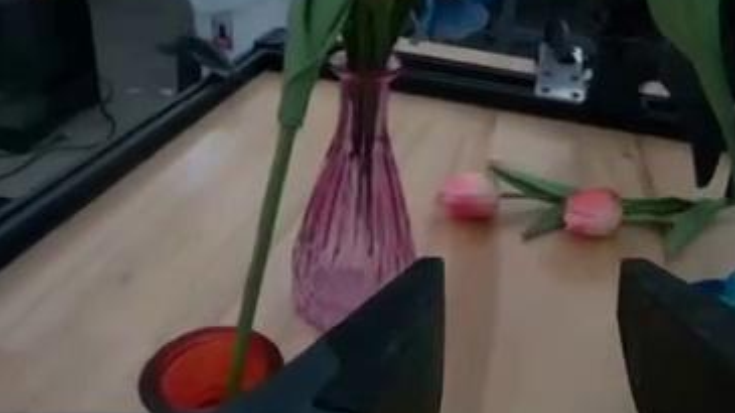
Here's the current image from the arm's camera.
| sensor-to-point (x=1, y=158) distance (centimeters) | 221.0 |
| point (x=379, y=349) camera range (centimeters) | 7.4 |
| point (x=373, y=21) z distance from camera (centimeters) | 28.1 |
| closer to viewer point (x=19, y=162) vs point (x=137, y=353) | point (x=137, y=353) |
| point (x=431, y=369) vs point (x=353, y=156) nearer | point (x=431, y=369) |
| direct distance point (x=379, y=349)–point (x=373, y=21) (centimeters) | 22.8 |
